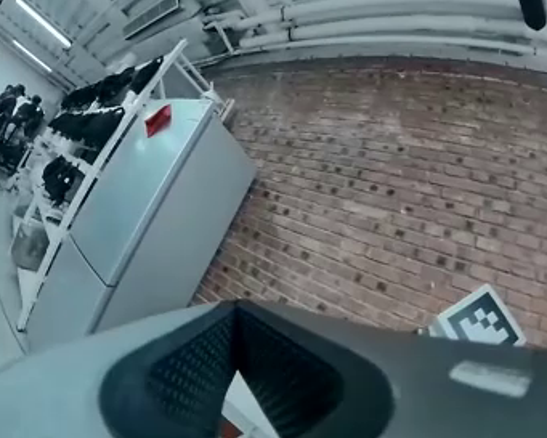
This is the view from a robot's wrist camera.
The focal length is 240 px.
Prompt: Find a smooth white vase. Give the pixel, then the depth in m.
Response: Smooth white vase not visible

Prompt: The brick wall at (414, 198) is how far from the camera?
Response: 1.05 m

